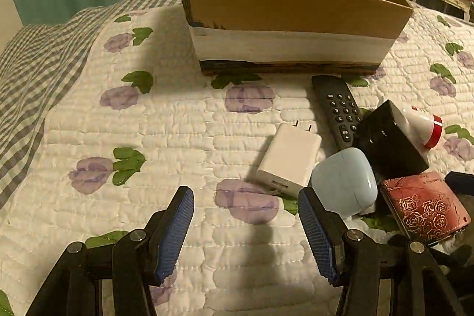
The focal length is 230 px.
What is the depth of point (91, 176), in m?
0.157
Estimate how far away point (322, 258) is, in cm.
7.6
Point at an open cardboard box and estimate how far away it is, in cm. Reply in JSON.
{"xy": [290, 4], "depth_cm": 15.5}
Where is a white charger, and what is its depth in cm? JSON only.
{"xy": [290, 158], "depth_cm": 17.0}
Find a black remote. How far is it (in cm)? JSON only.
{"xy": [338, 107], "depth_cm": 20.4}
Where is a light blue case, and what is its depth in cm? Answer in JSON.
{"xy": [345, 180], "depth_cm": 14.5}
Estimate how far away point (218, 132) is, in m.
0.202
